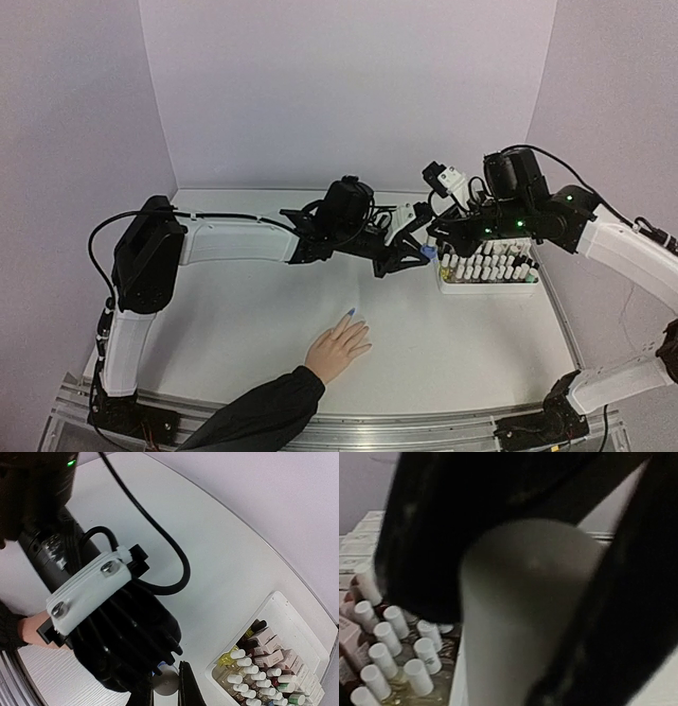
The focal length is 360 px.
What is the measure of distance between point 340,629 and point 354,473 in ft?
0.922

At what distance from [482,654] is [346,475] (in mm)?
518

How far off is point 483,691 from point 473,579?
0.057 feet

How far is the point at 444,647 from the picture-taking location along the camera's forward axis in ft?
1.021

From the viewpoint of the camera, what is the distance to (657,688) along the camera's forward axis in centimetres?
30.6

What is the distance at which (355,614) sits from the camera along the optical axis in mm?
325

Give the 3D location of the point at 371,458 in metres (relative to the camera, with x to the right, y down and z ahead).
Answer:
(-0.190, -0.171, 0.459)

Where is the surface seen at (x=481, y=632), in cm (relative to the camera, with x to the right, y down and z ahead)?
(-0.3, 0.6, 4.1)

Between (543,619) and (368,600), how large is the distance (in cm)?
33.0

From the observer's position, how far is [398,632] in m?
0.308

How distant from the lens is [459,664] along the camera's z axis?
0.986 ft

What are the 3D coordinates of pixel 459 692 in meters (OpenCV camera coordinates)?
(-0.042, 0.098, 0.299)

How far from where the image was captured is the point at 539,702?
0.144ft

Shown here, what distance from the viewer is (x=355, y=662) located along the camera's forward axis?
294mm

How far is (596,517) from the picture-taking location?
497 mm

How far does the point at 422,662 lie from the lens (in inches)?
10.38
